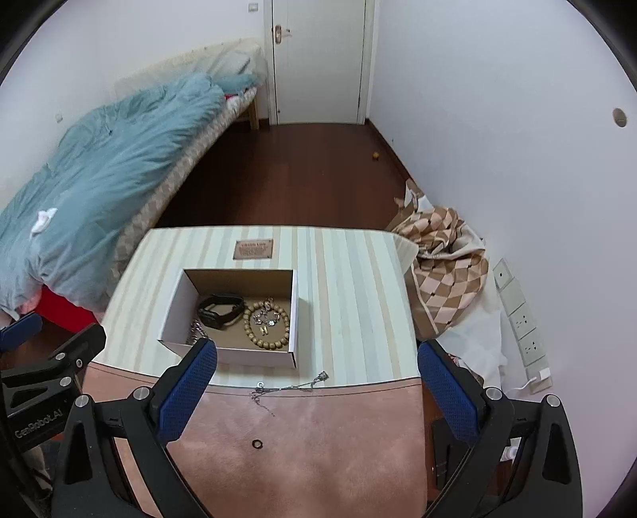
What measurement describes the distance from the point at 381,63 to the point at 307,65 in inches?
25.30

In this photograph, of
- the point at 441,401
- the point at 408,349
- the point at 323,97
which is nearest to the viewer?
the point at 441,401

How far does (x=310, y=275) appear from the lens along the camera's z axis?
42.0 cm

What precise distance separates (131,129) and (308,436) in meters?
1.52

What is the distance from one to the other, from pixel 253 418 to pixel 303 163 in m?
1.57

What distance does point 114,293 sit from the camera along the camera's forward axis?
1.245 feet

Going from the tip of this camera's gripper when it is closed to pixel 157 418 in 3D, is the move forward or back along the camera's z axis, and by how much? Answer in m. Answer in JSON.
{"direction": "back", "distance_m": 0.074}

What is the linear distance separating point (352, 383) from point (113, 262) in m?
0.58

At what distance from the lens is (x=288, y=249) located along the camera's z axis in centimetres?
45.5

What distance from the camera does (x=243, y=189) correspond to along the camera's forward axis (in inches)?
53.26

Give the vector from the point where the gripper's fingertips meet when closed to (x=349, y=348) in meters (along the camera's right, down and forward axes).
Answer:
(0.046, 0.074, 0.211)

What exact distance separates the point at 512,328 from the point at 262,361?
2.420 ft

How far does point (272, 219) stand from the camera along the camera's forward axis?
1186 mm

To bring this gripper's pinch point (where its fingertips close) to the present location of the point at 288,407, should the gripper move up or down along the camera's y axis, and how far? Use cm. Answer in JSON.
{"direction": "down", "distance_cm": 14.2}

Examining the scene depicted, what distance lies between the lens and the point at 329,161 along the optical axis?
1.57 m

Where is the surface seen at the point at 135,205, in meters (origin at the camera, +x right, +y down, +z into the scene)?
(-0.477, -0.174, 0.502)

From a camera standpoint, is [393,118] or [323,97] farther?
[323,97]

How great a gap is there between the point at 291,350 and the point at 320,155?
5.398ft

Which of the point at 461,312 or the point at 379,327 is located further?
the point at 461,312

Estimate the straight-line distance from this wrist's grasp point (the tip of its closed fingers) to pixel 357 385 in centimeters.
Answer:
22.0

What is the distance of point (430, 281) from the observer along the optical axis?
72.1cm

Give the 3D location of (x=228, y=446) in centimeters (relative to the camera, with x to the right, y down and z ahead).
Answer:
(-11.6, 22.9, 24.5)

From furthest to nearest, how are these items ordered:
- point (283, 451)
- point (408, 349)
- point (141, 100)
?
1. point (141, 100)
2. point (408, 349)
3. point (283, 451)

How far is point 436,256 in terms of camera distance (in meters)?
0.74

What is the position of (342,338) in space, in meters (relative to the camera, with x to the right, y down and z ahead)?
(0.037, 0.098, 0.350)

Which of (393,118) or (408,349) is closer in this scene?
(408,349)

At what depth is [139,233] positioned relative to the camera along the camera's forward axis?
0.54 meters
